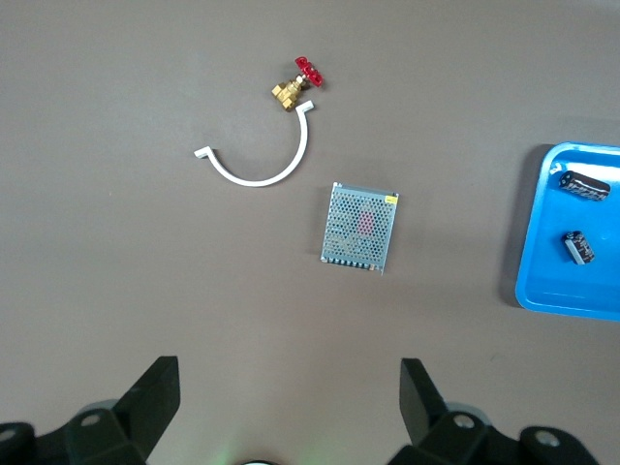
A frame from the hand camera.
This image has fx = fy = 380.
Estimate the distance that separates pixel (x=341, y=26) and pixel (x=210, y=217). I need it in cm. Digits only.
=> 36.1
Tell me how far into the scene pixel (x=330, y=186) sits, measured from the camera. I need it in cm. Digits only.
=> 60.4
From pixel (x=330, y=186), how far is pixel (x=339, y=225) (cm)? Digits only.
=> 6.7
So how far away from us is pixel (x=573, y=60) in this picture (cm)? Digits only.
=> 55.6
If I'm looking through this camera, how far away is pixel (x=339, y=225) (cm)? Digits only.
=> 58.3
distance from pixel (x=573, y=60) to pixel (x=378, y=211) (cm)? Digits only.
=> 36.8
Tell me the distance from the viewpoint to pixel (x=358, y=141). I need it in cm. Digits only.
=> 59.0
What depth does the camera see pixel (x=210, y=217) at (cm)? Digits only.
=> 62.2
